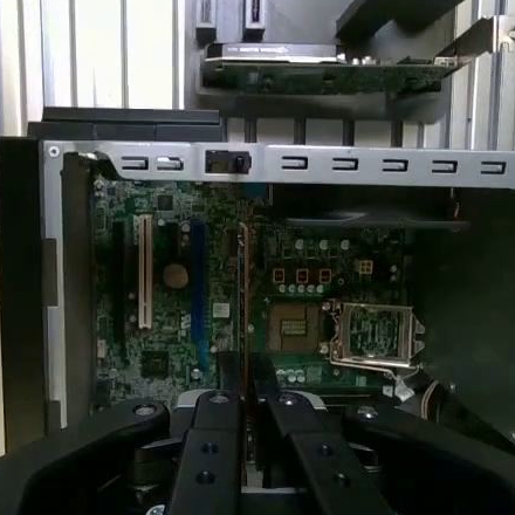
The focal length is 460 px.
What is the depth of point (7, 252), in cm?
20.4
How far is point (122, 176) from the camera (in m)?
0.198
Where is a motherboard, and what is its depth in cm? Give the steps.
Pixel: (207, 273)
Edges: (96, 292), (407, 287)
Span in the image = sqrt((407 - 96)^2 + (292 - 287)^2) = 311 px
Physical span: about 24.8 cm
Depth = focal length * physical span / span in the image = 460 * 24.8 / 311 = 36.7 cm
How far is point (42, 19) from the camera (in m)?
0.350
